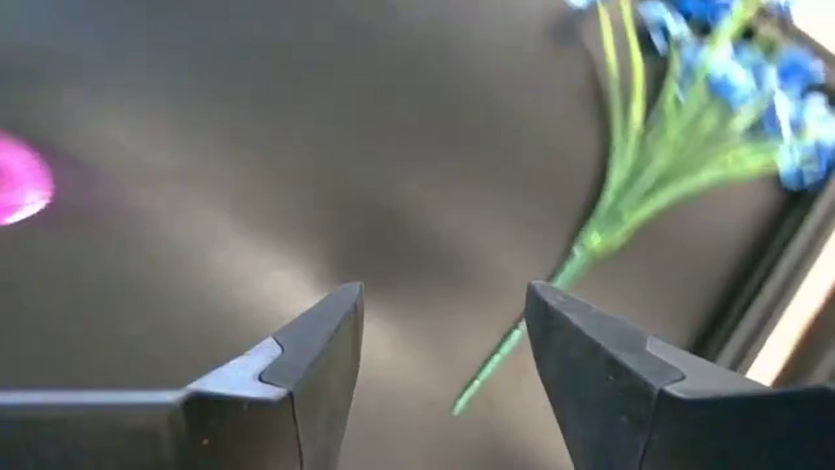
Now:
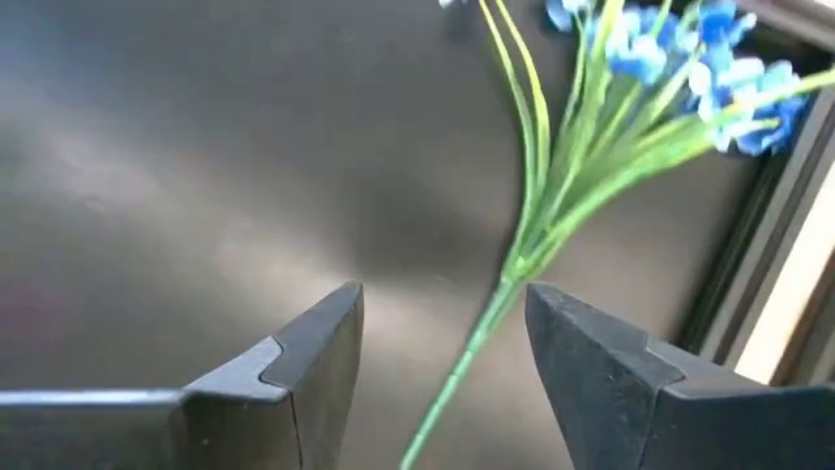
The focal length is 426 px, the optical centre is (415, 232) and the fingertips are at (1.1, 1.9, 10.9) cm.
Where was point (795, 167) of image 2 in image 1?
[822, 207]
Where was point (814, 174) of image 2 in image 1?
out of view
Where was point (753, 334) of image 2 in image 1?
[766, 344]
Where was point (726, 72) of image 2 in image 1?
[801, 109]
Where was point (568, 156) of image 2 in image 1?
[652, 154]
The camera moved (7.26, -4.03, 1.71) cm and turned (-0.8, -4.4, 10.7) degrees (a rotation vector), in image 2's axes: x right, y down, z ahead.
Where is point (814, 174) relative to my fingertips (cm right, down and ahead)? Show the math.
Same point in image 1: out of view, so can't triangulate
Depth ≈ 21.8 cm
Right of the camera ≈ 20.7 cm
Down from the camera ≈ -3.0 cm
Offset = (right, down, depth) − fingertips = (20.7, -3.0, 21.8) − (1.1, 1.9, 10.9) = (19.6, -4.9, 10.9) cm
Would the fingertips close on that exact spot? no
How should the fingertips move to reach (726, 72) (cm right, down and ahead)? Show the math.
Same point in image 1: (801, 109)
Lens distortion: small
Without the rotation = (801, 109) rotated by (0.8, 4.4, -10.7) degrees = (834, 14)
Parallax in x = 834 − 726 = 108 px
Pixels from centre = 834 − 415 = 419 px
Depth = (focal length × move right − pixels from centre × move ahead) ÷ parallax = (426 × 7.26 − 419 × 1.71) ÷ 108 = (3092.76 − 716.49) ÷ 108 = 2376.27 ÷ 108 = 22.0 cm
Right of the camera ≈ 16.3 cm
Down from the camera ≈ -8.3 cm
Offset = (right, down, depth) − fingertips = (16.3, -8.3, 22.0) − (1.1, 1.9, 10.9) = (15.2, -10.2, 11.1) cm
Would the fingertips close on that exact spot? no
